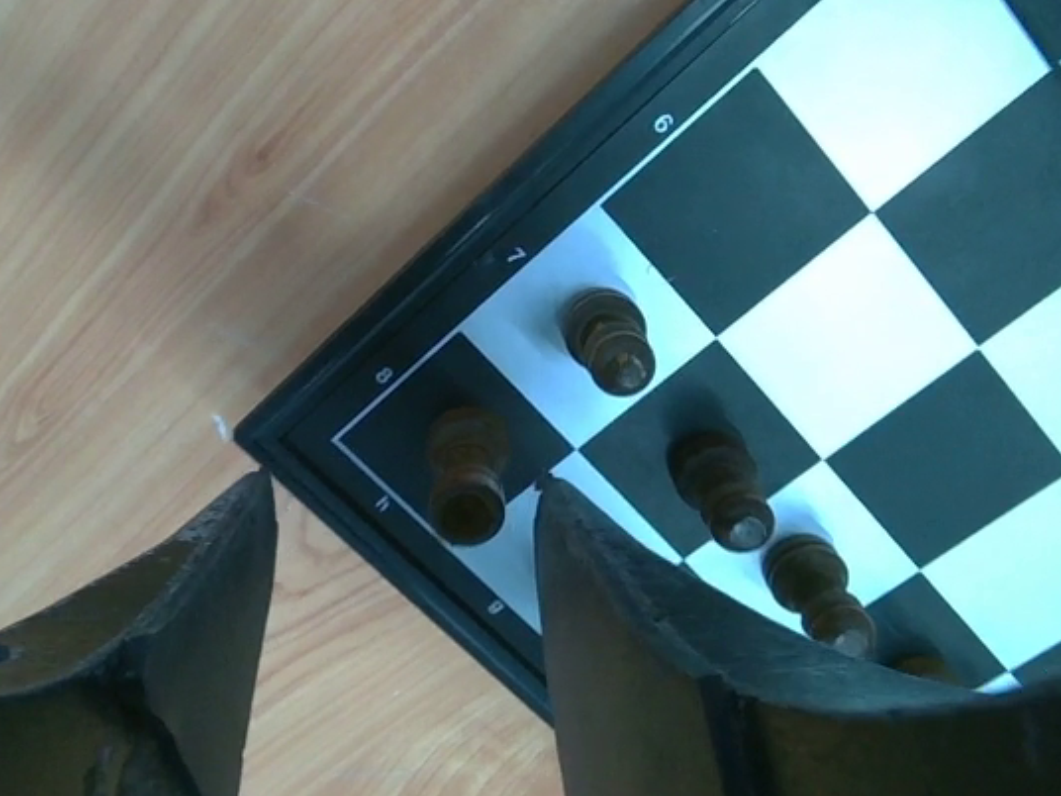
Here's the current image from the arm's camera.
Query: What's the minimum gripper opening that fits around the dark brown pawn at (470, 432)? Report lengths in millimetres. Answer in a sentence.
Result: In reality, the dark brown pawn at (470, 432) is 13 millimetres wide.
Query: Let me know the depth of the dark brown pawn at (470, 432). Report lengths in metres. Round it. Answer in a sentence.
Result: Seen from the camera, the dark brown pawn at (470, 432) lies at a depth of 0.17 metres.
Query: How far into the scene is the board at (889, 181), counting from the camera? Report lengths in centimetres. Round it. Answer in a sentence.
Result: The distance from the camera to the board at (889, 181) is 15 centimetres.
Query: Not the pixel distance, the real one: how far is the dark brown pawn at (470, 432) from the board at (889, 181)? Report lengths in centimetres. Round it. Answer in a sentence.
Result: The dark brown pawn at (470, 432) and the board at (889, 181) are 9 centimetres apart.
